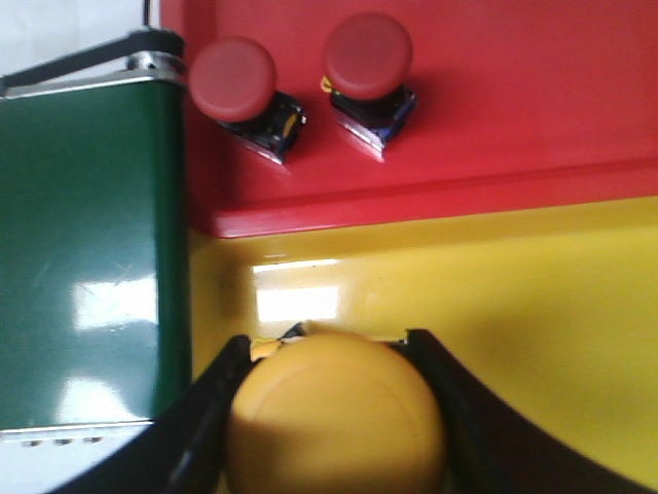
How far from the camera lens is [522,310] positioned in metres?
0.266

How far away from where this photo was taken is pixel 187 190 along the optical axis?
0.240 meters

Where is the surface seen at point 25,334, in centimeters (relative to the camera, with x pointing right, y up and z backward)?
(-13.1, -4.3, -22.3)

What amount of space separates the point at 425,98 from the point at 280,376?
233mm

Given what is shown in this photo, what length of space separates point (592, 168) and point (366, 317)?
0.140 meters

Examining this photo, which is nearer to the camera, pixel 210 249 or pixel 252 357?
pixel 252 357

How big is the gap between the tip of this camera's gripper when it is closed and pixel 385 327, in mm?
159

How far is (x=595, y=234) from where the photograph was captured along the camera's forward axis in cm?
26.6

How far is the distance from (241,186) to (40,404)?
0.143m

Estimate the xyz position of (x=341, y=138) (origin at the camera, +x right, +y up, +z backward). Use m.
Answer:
(0.009, 0.055, -0.288)

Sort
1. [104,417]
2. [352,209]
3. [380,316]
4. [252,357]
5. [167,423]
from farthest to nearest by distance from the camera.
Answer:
[380,316] → [352,209] → [104,417] → [252,357] → [167,423]

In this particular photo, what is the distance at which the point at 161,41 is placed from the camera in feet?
0.771

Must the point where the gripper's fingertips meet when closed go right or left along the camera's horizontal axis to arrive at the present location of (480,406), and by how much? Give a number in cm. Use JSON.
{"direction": "right", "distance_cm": 2.2}

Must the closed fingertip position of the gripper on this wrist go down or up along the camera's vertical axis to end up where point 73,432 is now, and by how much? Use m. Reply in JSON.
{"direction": "down", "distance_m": 0.051}

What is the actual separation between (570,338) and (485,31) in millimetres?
173

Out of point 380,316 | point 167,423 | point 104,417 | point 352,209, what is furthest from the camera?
point 380,316

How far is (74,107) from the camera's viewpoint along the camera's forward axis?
0.232m

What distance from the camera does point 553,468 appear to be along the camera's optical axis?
64mm

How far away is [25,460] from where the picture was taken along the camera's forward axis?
0.289m

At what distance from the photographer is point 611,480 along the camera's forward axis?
0.199 ft

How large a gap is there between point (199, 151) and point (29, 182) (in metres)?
0.079

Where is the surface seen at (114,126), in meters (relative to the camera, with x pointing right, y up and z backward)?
(-0.095, 0.049, -0.229)

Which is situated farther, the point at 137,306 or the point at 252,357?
the point at 137,306

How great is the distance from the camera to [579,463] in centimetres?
6.5

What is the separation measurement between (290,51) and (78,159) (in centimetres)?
13.7

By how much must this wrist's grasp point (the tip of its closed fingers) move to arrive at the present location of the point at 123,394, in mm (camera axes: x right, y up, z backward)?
(-88, -35, -98)

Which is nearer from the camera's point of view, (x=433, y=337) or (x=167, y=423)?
(x=167, y=423)
